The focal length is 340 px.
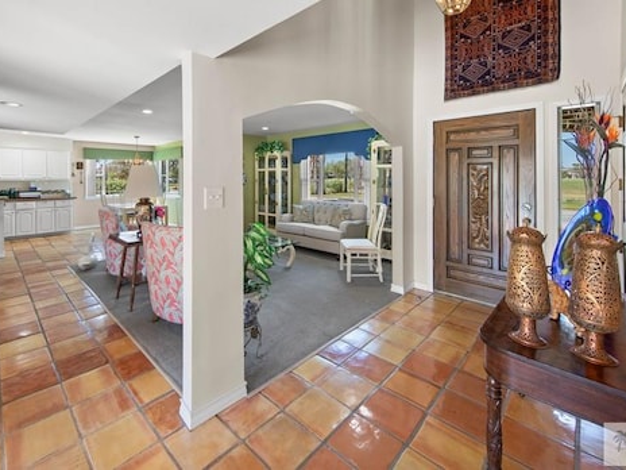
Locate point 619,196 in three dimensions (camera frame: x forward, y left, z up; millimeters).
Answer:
(3026, -2410, 307)

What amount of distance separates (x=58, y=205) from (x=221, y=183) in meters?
7.29

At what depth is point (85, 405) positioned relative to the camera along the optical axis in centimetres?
182

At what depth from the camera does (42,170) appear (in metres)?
6.73

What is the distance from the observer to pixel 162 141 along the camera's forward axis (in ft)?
27.5

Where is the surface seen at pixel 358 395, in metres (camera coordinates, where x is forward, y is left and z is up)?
(2.11, -0.26, -0.97)

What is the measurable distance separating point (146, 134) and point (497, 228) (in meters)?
7.06

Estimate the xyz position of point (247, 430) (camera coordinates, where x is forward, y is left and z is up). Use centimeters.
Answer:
(175, 36, -103)

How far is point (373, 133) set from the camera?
618 cm

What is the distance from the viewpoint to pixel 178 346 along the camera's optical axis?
8.39 feet

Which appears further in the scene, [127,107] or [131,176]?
[127,107]

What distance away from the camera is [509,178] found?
3609mm

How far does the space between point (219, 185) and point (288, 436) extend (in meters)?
1.37

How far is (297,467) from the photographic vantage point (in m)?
1.54

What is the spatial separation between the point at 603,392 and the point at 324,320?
234 cm

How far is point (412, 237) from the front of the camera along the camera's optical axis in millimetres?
4200

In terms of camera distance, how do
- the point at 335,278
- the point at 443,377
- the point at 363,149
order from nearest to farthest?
the point at 443,377
the point at 335,278
the point at 363,149

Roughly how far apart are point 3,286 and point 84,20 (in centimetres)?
385

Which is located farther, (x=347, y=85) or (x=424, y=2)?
(x=424, y=2)

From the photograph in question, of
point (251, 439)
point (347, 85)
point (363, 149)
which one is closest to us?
point (251, 439)

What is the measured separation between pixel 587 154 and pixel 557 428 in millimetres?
1408

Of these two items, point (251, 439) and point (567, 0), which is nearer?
point (251, 439)

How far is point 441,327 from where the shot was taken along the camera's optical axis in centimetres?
315
